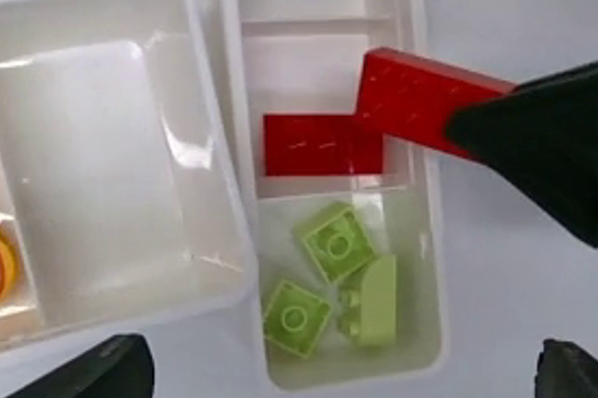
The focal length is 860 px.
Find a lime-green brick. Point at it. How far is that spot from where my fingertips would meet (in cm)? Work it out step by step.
Where the fingertips would meet: pixel (328, 358), depth: about 14.9 cm
Lime-green brick: pixel (370, 292), depth: about 44.6 cm
Ahead = object depth - fingertip depth = 44.6 - 14.9 = 29.7 cm
Right of the fingertips: about 1.0 cm
Down from the fingertips: about -0.1 cm
Straight-line distance = sqrt(ahead^2 + right^2 + down^2) = sqrt(29.7^2 + 1.0^2 + (-0.1)^2) = 29.7 cm
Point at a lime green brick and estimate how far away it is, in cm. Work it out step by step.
Pixel: (299, 314)
Edges: (281, 346), (308, 292)
Size in pixels = sqrt((308 - 281)^2 + (346 - 292)^2) = 60 px
True size: about 3.2 cm
Distance = focal length * true size / size in pixels = 860 * 3.2 / 60 = 45.9 cm
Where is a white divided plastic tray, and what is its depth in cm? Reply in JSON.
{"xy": [90, 151], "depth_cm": 42.8}
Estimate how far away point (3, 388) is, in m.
0.422
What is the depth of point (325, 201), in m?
0.457
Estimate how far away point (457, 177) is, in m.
0.495
